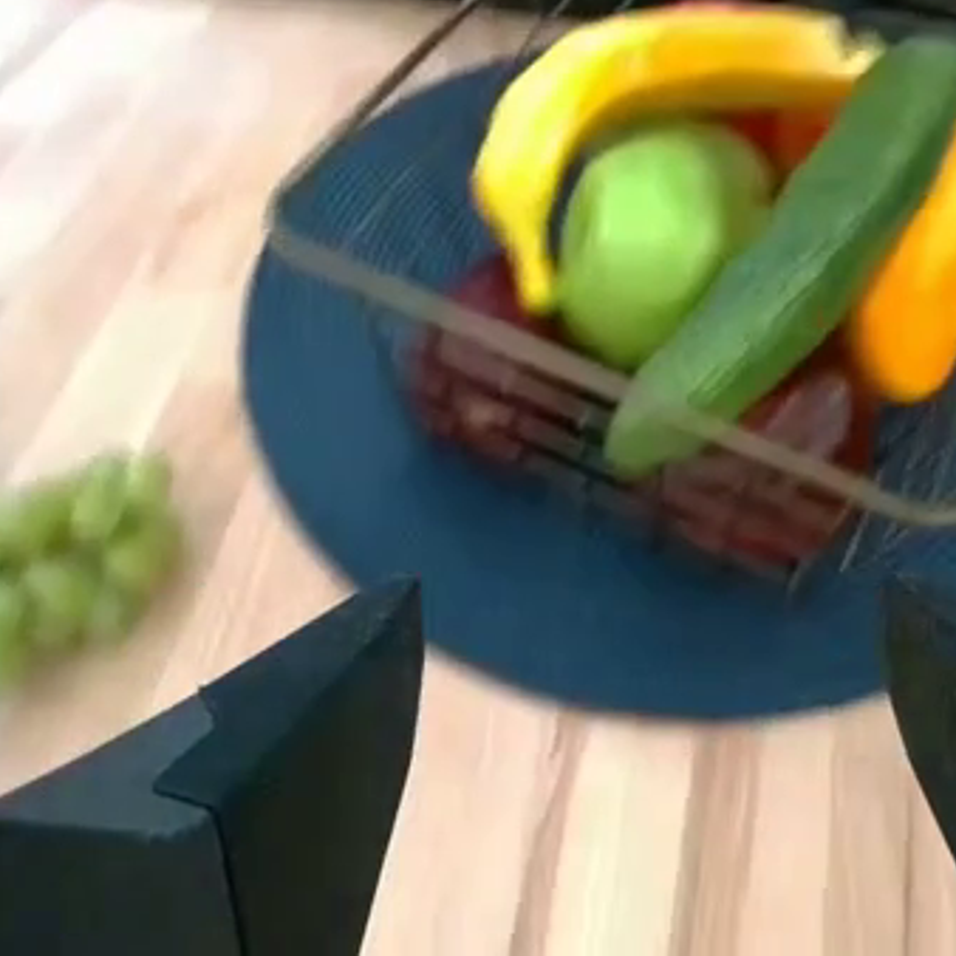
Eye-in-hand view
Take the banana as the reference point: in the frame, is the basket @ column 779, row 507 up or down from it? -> Down
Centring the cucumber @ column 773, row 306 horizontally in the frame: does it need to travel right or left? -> Left
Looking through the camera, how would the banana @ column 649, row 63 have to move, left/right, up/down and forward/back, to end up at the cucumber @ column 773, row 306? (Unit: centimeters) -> 2.9 centimetres right, 9.9 centimetres down, 6.8 centimetres back
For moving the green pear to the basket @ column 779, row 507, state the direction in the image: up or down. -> Down
